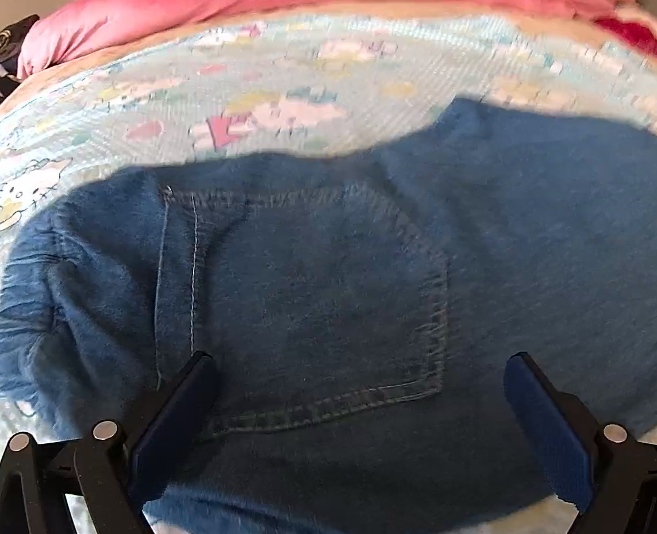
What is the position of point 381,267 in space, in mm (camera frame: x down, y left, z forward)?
(0, -22, 147)

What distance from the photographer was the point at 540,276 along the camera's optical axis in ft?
0.462

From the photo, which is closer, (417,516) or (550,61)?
(417,516)

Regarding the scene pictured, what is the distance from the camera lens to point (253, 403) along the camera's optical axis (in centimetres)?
10.7

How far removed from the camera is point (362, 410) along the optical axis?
10.8 cm

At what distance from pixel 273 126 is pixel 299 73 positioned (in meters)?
0.102

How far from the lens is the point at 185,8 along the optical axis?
0.505 metres

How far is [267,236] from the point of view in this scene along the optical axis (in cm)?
14.7

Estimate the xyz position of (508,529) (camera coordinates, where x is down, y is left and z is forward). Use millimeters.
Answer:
(99, -64, 92)

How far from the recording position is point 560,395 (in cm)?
7.3

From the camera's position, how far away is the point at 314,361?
118mm

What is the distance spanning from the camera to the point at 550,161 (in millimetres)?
192

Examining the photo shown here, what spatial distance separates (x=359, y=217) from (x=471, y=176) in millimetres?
75

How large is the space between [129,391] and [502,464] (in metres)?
0.123

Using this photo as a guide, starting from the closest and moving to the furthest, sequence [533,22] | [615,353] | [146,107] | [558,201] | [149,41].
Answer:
[615,353], [558,201], [146,107], [149,41], [533,22]

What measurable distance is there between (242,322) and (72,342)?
0.065 meters

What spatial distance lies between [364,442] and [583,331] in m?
0.104

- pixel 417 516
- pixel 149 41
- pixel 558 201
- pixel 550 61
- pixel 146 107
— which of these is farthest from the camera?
pixel 149 41

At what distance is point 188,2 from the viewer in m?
0.501

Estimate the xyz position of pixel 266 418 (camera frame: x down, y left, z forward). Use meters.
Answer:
(0.048, 0.021, 0.105)

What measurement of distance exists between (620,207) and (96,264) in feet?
0.906

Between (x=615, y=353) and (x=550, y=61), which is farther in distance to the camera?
(x=550, y=61)

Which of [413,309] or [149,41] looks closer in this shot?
[413,309]
